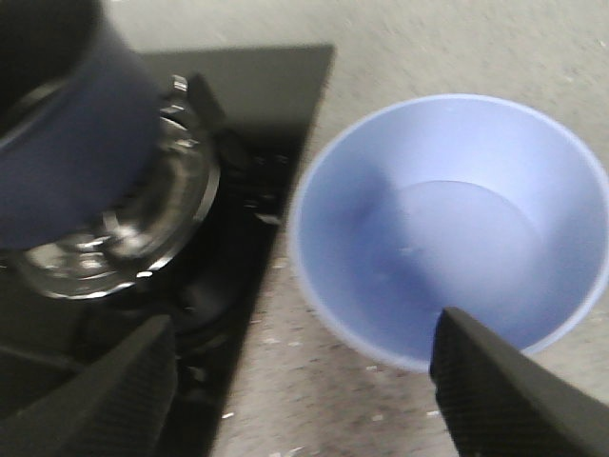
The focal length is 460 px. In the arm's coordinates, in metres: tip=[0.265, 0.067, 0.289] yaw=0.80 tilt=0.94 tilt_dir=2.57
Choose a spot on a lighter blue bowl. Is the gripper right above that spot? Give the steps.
Lighter blue bowl: at (460, 200)
Spot straight below the gripper: (393, 430)
Error right in the image ≈ 0.059 m
Error up in the image ≈ 0.121 m
Image right, in the arm's axes = (cos(yaw), sin(yaw)) = (cos(0.80), sin(0.80)) = (0.697, 0.717)
Image up, in the arm's axes = (-sin(yaw), cos(yaw)) = (-0.717, 0.697)
Move = error right * image right + error up * image up = 0.059 * (0.697, 0.717) + 0.121 * (-0.717, 0.697) = (-0.046, 0.127) m
Target = tip + move = (0.265, 0.067) + (-0.046, 0.127) = (0.219, 0.194) m
Length of the move = sqrt((-0.046)^2 + 0.127^2) = 0.135 m
Lined up (within 0.02 m)? 0.135 >= 0.02, so no
